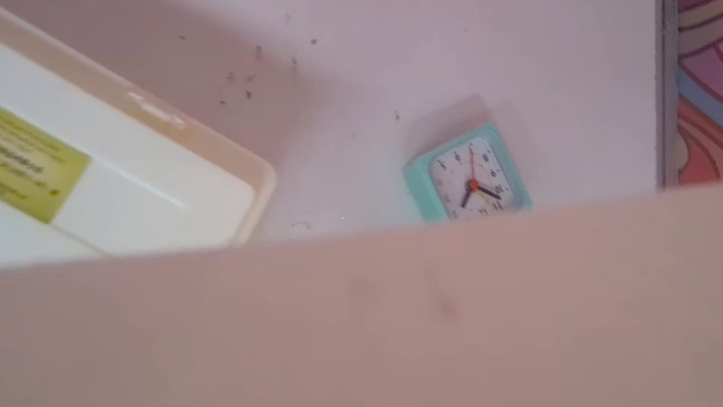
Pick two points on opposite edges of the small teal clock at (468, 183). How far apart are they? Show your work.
Real size ≈ 6.8 cm
Opposite edges: (418, 207), (513, 163)
Size in the image = √((513 − 418)² + (207 − 163)²) = 105 px
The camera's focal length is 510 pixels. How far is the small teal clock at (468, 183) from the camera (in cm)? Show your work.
Distance from the camera = focal length × real size / size in the image = 510 × 6.8 / 105 = 33.0 cm
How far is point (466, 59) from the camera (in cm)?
37.4
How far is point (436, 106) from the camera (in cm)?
36.1
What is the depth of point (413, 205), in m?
0.345
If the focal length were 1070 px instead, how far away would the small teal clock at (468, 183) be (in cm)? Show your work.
Distance from the camera = focal length × real size / size in the image = 1070 × 6.8 / 105 = 69.3 cm
